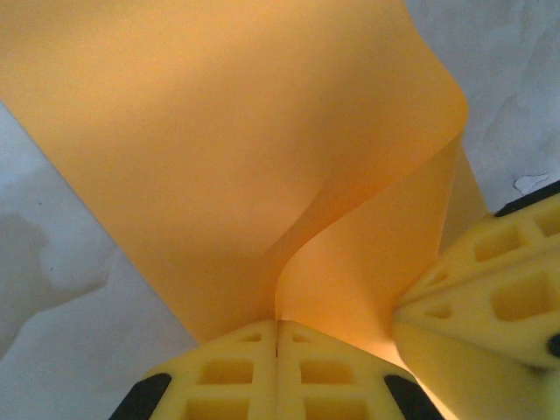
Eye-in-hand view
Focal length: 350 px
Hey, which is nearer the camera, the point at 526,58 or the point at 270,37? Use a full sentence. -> Between the point at 526,58 and the point at 270,37, the one that comes first in depth is the point at 270,37.
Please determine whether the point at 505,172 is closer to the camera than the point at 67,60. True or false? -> false
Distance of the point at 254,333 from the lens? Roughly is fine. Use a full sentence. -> The point at 254,333 lies at roughly 8 cm from the camera.
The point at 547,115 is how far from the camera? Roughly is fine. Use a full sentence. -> The z-distance from the camera to the point at 547,115 is 12 cm.
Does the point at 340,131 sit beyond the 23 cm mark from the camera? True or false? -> false
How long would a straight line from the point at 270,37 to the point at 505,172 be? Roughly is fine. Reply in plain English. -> Straight-line distance, the point at 270,37 to the point at 505,172: 9 cm.
